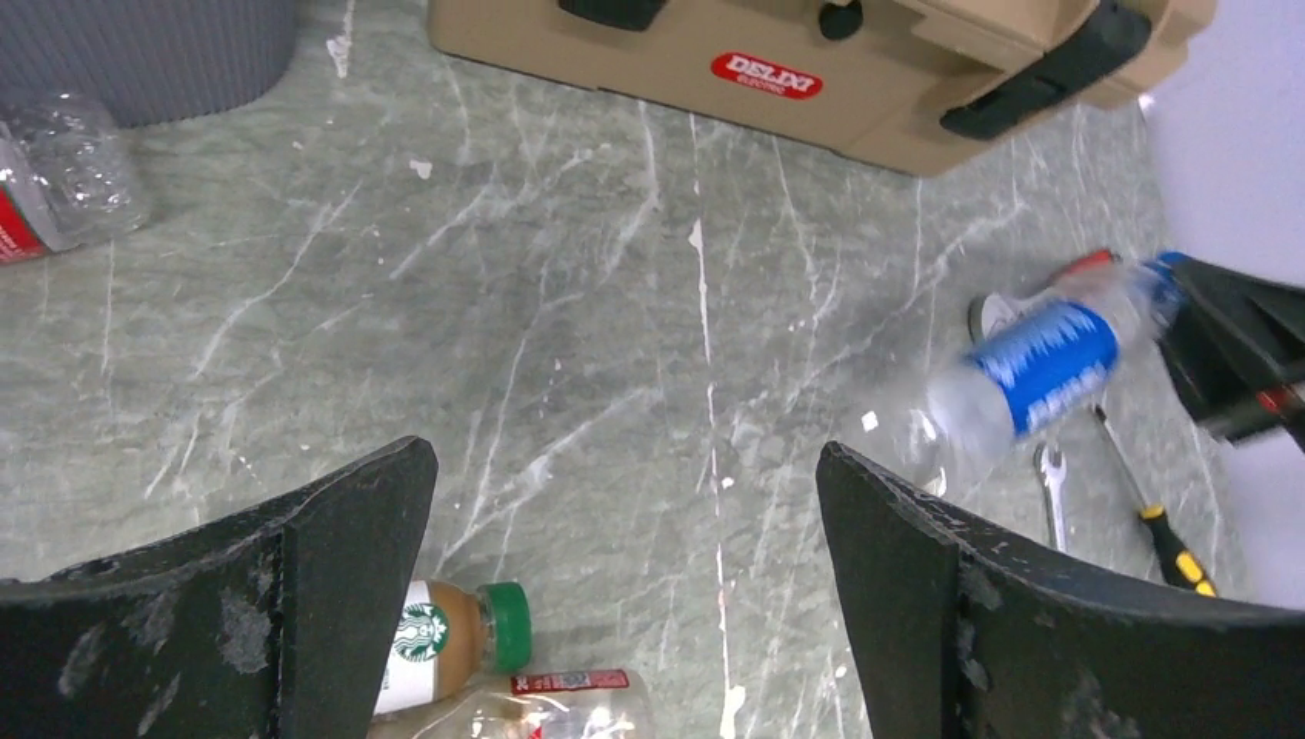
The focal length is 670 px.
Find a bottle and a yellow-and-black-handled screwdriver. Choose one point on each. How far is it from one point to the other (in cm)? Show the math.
Bottle: at (463, 631), depth ≈ 28.8 cm
Yellow-and-black-handled screwdriver: at (1176, 553), depth ≈ 56.6 cm
Difference across the image ≈ 53.7 cm
Depth difference = 56.6 - 28.8 = 27.8 cm
Distance = √(difference across the image² + depth difference²) = √(53.7² + 27.8²) = 60.5 cm
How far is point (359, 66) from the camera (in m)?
0.373
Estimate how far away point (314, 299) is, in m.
0.336
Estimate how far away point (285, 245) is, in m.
0.336
